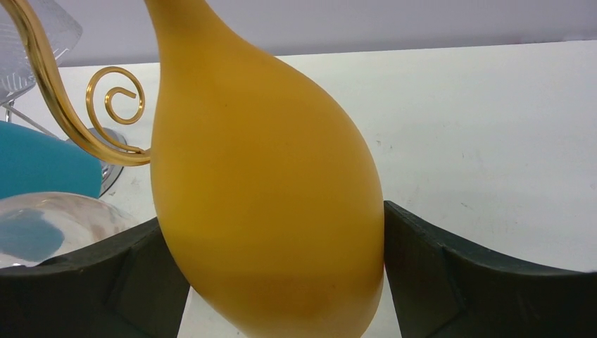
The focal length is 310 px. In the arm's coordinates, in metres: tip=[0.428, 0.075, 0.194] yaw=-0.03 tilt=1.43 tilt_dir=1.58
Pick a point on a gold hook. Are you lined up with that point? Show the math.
Gold hook: pixel (48, 74)
Where the gripper would land if lowered straight down: (290, 205)
Gap right in the picture ~ -0.096 m
Gap up in the picture ~ 0.048 m
Picture right, in the arm's axes = (cos(yaw), sin(yaw)) = (cos(-0.03), sin(-0.03)) = (1.000, -0.030)
Picture up, in the arm's axes = (-sin(yaw), cos(yaw)) = (0.030, 1.000)
Move = gap right * picture right + gap up * picture up = -0.096 * (1.000, -0.030) + 0.048 * (0.030, 1.000) = (-0.095, 0.051) m
Goal = tip + move = (0.428, 0.075) + (-0.095, 0.051) = (0.333, 0.126) m
Distance to move = sqrt((-0.095)**2 + 0.051**2) = 0.108 m
Lined up (within 0.02 m)? 0.108 >= 0.02, so no
